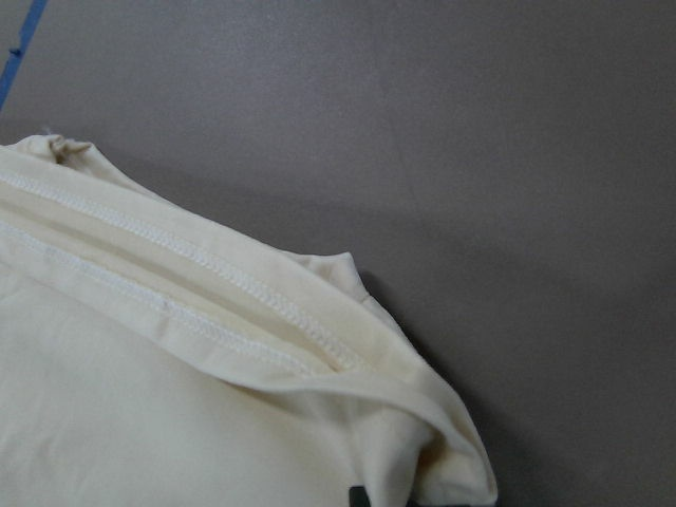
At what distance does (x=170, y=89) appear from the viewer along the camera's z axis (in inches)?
9.14

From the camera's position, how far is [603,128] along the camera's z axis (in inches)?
6.77

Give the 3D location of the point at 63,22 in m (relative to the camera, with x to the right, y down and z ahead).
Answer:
(-0.145, -0.121, 0.257)

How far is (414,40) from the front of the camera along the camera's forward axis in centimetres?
19.6

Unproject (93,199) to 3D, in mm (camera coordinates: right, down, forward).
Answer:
(-117, -25, 232)

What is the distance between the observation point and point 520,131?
18.1 centimetres

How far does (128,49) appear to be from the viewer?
242mm

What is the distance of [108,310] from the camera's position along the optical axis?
0.223 metres

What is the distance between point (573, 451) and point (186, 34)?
23.8cm

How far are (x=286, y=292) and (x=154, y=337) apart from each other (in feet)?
0.227

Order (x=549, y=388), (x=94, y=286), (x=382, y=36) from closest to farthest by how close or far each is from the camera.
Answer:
(x=549, y=388), (x=382, y=36), (x=94, y=286)

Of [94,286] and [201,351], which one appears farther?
[94,286]

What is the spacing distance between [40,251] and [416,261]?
179 mm

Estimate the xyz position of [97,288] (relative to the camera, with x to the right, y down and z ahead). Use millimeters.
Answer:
(-111, 17, 224)

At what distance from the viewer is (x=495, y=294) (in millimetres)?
180

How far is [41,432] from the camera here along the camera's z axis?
0.238 metres

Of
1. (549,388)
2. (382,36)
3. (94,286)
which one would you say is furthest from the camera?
(94,286)

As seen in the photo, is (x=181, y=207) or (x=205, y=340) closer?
(x=205, y=340)

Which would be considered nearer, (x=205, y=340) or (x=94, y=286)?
(x=205, y=340)

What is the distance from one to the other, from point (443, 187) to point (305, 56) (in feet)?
0.274

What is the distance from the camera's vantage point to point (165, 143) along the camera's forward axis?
231 millimetres

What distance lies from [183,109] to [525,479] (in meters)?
0.210

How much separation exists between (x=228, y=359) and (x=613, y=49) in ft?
0.606
